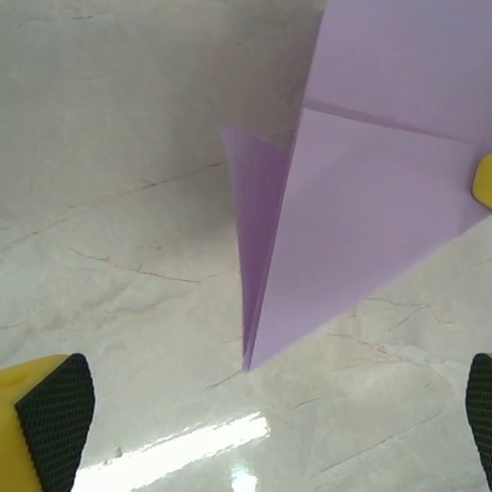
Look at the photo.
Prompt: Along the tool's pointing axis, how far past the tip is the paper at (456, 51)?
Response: 0.119 metres

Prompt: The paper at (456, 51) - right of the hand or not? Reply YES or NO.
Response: YES

